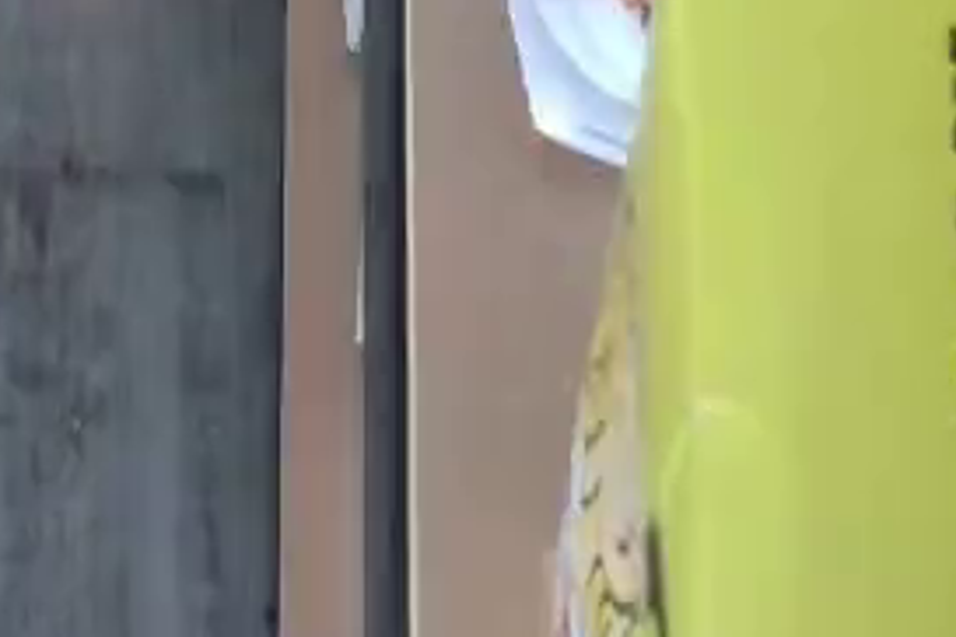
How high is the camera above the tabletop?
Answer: 26.6 cm
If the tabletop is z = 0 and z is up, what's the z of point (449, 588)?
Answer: 0.0 cm
